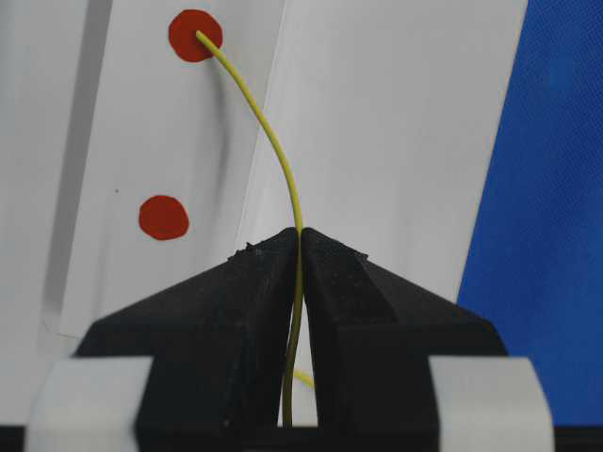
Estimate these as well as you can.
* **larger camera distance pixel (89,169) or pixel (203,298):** pixel (89,169)
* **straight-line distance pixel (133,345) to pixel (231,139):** 13.3 centimeters
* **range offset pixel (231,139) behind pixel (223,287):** 10.2 centimeters
